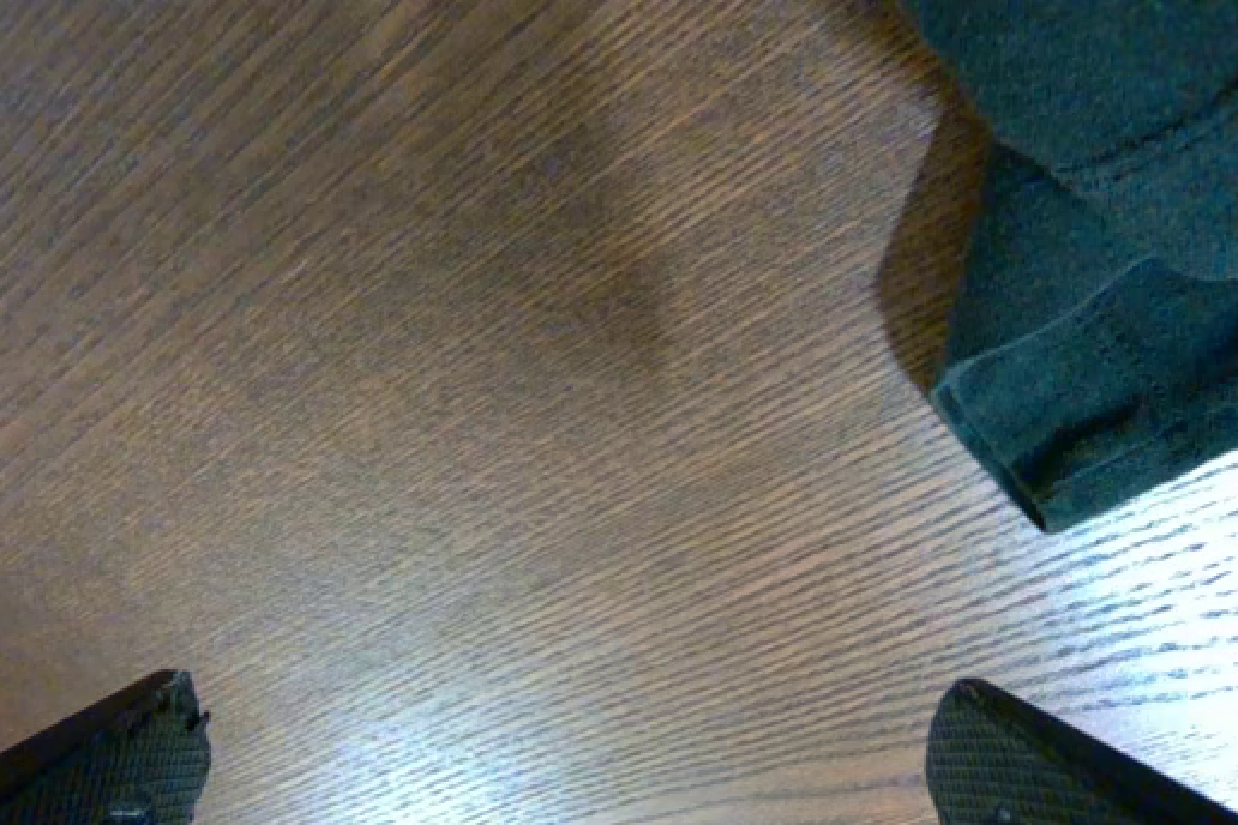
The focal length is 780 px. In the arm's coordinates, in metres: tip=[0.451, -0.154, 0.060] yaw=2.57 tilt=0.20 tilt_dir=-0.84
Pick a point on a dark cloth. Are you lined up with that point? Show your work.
Dark cloth: pixel (1114, 241)
Spot straight below the gripper: (630, 486)
Gap right in the image ≈ 0.069 m
Gap up in the image ≈ 0.052 m
Image right, in the arm's axes = (cos(yaw), sin(yaw)) = (cos(2.57), sin(2.57)) = (-0.841, 0.541)
Image up, in the arm's axes = (-sin(yaw), cos(yaw)) = (-0.541, -0.841)
Move = gap right × image right + gap up × image up = 0.069 × (-0.841, 0.541) + 0.052 × (-0.541, -0.841) = (-0.086, -0.006) m
Goal = tip + move = (0.451, -0.154) + (-0.086, -0.006) = (0.365, -0.160) m
Distance to move = √((-0.086)² + (-0.006)²) = 0.086 m
Lined up (within 0.02 m)? 0.086 ≥ 0.02, so no
